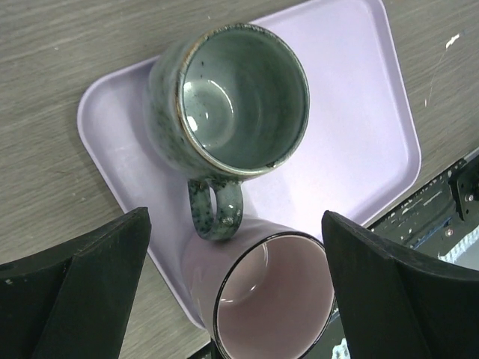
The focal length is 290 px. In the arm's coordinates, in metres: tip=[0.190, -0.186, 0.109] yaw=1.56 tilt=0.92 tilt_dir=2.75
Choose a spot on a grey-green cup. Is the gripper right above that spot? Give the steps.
Grey-green cup: at (227, 99)
Spot straight below the gripper: (220, 209)
Error right in the image: about 0.028 m
Error up in the image: about 0.075 m
Image right, in the arm's axes = (cos(yaw), sin(yaw)) = (cos(1.56), sin(1.56)) = (0.011, 1.000)
Image up, in the arm's axes = (-sin(yaw), cos(yaw)) = (-1.000, 0.011)
Move = error right * image right + error up * image up = 0.028 * (0.011, 1.000) + 0.075 * (-1.000, 0.011) = (-0.075, 0.029) m
New position = tip + move = (0.190, -0.186) + (-0.075, 0.029) = (0.115, -0.157) m
Distance to move = sqrt((-0.075)^2 + 0.029^2) = 0.080 m
Lined up (within 0.02 m)? 0.080 >= 0.02, so no
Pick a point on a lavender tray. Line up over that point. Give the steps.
Lavender tray: at (356, 158)
Spot straight below the gripper: (220, 209)
Error right in the image: about 0.186 m
Error up in the image: about 0.033 m
Image right, in the arm's axes = (cos(yaw), sin(yaw)) = (cos(1.56), sin(1.56)) = (0.011, 1.000)
Image up, in the arm's axes = (-sin(yaw), cos(yaw)) = (-1.000, 0.011)
Move = error right * image right + error up * image up = 0.186 * (0.011, 1.000) + 0.033 * (-1.000, 0.011) = (-0.031, 0.186) m
New position = tip + move = (0.190, -0.186) + (-0.031, 0.186) = (0.159, 0.000) m
Distance to move = sqrt((-0.031)^2 + 0.186^2) = 0.189 m
Lined up before the move (within 0.02 m)? 0.189 >= 0.02, so no
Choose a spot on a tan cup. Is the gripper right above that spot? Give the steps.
Tan cup: at (260, 286)
Spot straight below the gripper: (220, 209)
Error right in the image: about 0.063 m
Error up in the image: about -0.079 m
Image right, in the arm's axes = (cos(yaw), sin(yaw)) = (cos(1.56), sin(1.56)) = (0.011, 1.000)
Image up, in the arm's axes = (-sin(yaw), cos(yaw)) = (-1.000, 0.011)
Move = error right * image right + error up * image up = 0.063 * (0.011, 1.000) + (-0.079) * (-1.000, 0.011) = (0.080, 0.062) m
New position = tip + move = (0.190, -0.186) + (0.080, 0.062) = (0.270, -0.124) m
Distance to move = sqrt(0.080^2 + 0.062^2) = 0.101 m
Lined up (within 0.02 m)? 0.101 >= 0.02, so no
